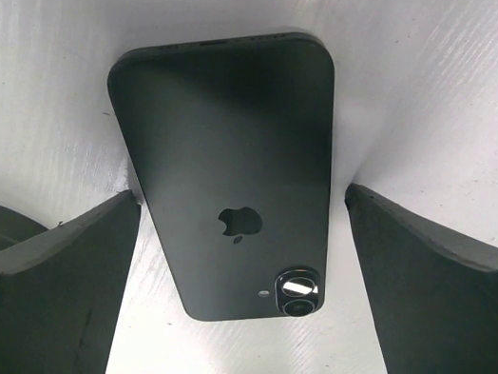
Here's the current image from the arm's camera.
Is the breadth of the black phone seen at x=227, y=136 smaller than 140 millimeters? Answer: yep
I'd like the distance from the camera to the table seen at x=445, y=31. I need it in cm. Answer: approximately 11.1 centimeters
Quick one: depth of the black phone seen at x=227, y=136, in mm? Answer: approximately 125 millimeters
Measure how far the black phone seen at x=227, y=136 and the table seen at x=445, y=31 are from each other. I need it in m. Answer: approximately 0.075 meters
